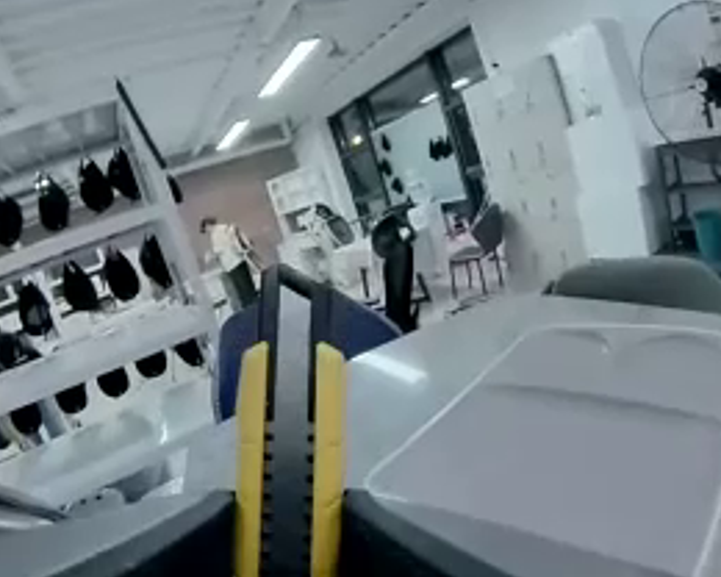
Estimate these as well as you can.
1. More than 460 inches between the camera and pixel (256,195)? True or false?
False
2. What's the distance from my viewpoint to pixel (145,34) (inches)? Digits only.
100
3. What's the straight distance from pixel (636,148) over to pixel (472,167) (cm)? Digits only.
231
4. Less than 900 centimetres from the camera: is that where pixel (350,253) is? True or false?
True
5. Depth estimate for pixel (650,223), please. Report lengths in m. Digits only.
2.68
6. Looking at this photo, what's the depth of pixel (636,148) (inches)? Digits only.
102
